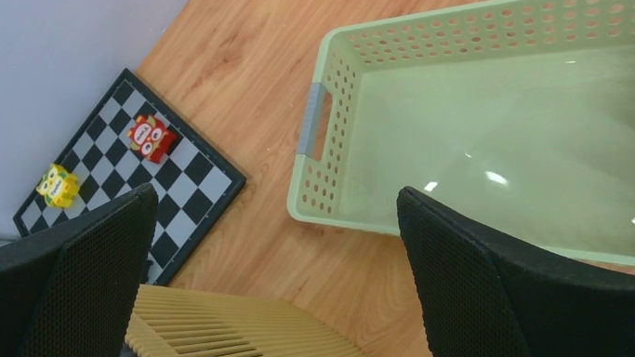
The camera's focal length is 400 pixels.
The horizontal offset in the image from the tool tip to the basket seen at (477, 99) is 8.1 inches to the right.
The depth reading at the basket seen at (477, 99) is 16.4 inches.
